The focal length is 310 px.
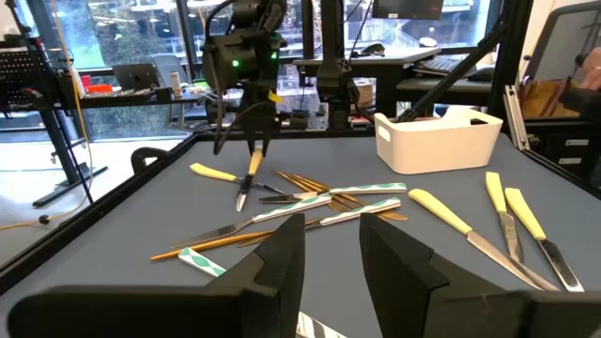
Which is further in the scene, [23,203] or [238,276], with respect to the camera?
[23,203]

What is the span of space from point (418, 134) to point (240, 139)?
17.13 inches

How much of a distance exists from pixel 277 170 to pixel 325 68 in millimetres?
272

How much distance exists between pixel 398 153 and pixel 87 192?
8.349 feet

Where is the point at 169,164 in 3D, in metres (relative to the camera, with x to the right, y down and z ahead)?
(-0.280, -0.015, 0.633)

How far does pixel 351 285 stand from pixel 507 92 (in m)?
0.595

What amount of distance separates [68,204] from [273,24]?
2621mm

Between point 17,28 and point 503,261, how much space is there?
2649mm

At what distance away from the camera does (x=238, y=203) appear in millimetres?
460

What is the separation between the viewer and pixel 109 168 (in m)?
2.956

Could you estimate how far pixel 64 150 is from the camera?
96.68 inches

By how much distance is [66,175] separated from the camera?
2.553 metres

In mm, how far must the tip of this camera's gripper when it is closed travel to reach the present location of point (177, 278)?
274

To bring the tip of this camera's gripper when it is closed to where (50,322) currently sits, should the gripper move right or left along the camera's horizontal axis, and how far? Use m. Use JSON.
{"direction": "left", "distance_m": 0.041}

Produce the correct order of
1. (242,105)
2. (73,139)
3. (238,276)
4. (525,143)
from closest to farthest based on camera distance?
1. (238,276)
2. (242,105)
3. (525,143)
4. (73,139)

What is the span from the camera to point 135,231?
41.1 centimetres

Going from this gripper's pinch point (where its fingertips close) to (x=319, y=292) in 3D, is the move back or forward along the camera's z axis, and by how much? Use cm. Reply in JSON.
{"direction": "forward", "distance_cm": 18.6}

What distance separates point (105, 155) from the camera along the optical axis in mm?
3300

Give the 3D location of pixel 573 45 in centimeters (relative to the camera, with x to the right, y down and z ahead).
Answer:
(115.5, -54.2, 128.8)

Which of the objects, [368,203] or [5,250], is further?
[5,250]

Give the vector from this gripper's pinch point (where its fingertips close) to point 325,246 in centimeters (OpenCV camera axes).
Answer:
(1.6, 6.9, 24.9)

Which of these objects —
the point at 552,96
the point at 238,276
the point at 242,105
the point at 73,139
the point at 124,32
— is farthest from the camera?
the point at 73,139

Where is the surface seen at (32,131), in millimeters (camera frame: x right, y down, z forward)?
(-3191, -473, 3538)

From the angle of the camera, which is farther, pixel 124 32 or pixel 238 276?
pixel 124 32

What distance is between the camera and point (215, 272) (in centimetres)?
32.2

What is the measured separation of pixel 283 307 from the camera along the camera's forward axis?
0.062 m

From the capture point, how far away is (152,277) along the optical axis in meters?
0.326
